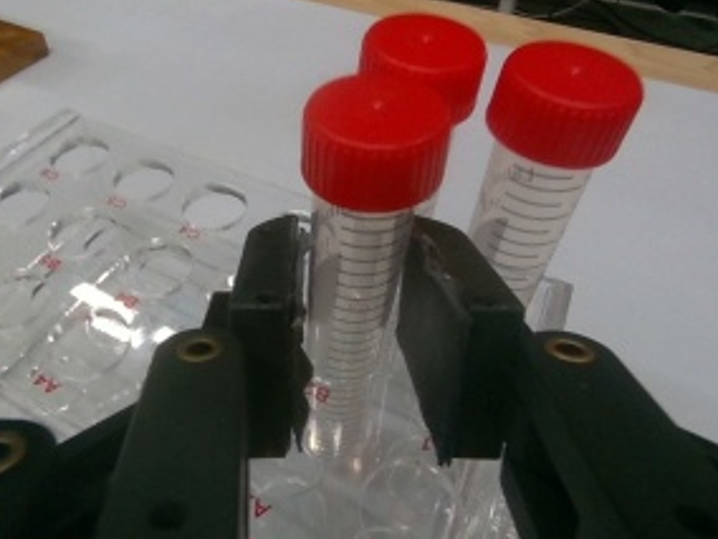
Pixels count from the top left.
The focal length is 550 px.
- Estimate the red cap at x=567, y=94's real width, not how big it looks in the image. Round it. Spell it out.
- two centimetres
